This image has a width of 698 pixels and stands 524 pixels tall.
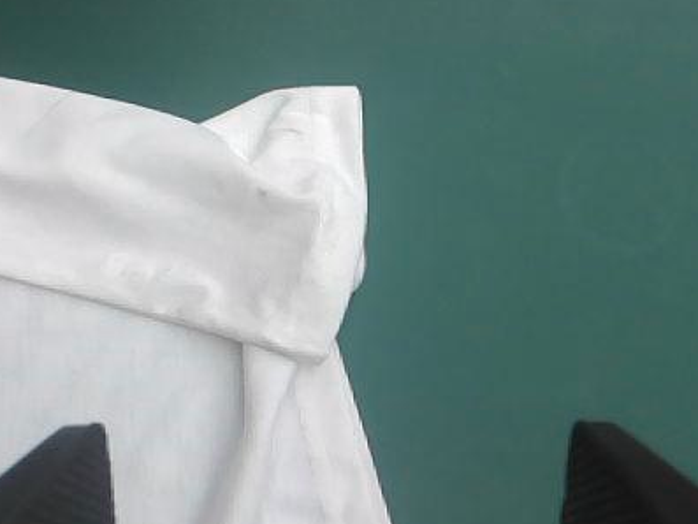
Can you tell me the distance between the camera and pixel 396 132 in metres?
0.42

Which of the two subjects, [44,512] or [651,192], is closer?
[44,512]

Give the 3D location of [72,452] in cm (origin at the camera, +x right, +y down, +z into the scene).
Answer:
(-3.4, 2.3, 10.6)

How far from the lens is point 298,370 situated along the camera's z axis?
14.81 inches

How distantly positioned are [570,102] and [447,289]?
0.12 m

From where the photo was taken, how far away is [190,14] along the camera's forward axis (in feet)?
1.37

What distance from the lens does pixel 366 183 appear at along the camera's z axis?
406 mm

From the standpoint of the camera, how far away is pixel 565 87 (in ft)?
1.43

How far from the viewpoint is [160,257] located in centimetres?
38.0

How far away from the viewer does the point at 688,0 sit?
0.46 metres

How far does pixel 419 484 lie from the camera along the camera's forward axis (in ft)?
1.22

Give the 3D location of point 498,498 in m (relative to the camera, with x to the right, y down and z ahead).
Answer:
(0.064, 0.101, 0.376)

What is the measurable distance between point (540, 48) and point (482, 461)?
207 millimetres

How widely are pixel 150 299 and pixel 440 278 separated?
131mm

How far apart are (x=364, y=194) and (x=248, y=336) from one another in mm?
86

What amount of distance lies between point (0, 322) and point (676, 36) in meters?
0.36

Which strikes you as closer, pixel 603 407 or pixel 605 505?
pixel 605 505

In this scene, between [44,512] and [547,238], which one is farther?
[547,238]

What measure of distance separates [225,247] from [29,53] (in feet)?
0.43

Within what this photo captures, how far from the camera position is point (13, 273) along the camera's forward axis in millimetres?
370

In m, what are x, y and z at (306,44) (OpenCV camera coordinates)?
(-0.021, -0.106, 0.422)
